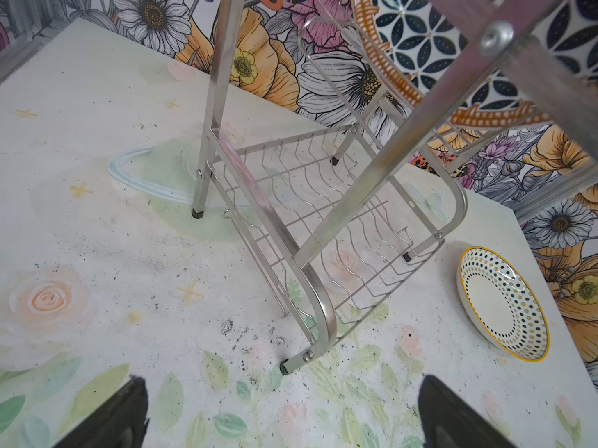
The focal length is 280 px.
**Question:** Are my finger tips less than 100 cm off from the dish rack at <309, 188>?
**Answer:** Yes.

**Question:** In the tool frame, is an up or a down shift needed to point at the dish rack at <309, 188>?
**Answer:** Down.

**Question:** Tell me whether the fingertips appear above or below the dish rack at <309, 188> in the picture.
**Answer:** Below.

